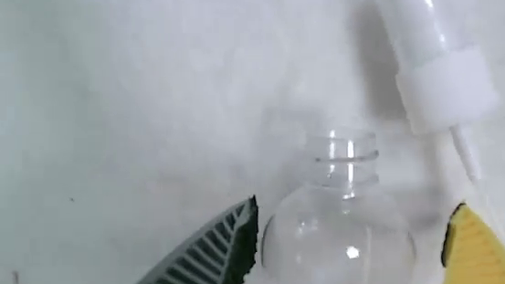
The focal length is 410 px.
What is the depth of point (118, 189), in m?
0.15
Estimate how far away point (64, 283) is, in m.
0.16
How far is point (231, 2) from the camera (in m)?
0.13
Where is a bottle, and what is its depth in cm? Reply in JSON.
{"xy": [338, 247], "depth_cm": 13.1}
